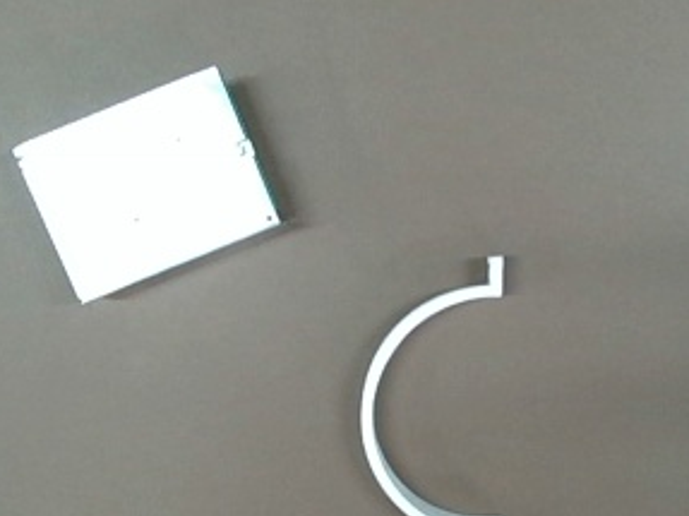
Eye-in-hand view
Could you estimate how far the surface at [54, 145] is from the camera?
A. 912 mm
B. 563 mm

B. 563 mm

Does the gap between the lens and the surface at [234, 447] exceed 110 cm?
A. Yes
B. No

B. No

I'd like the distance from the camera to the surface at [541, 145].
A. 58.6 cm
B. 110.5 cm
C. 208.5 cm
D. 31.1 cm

A. 58.6 cm

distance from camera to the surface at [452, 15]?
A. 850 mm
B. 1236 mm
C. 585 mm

C. 585 mm

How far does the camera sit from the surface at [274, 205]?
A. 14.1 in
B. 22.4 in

B. 22.4 in

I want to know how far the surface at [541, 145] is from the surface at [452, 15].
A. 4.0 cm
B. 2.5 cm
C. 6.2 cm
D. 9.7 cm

D. 9.7 cm

